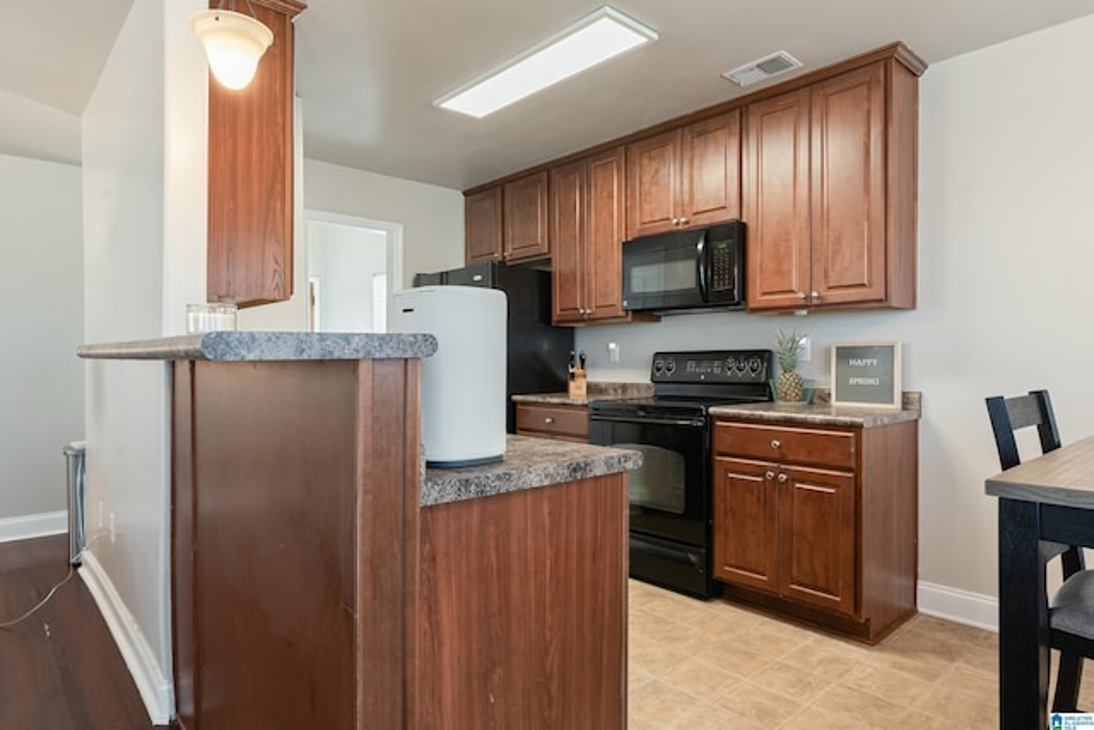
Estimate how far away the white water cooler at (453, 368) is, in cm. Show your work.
Endpoints: (450, 285), (450, 467)
Actual span ≈ 31.7 cm
Span in pixels = 467 - 285 = 182 px
Focal length ≈ 640 px
Distance = focal length × actual span / span in pixels = 640 × 31.7 / 182 = 111.5 cm
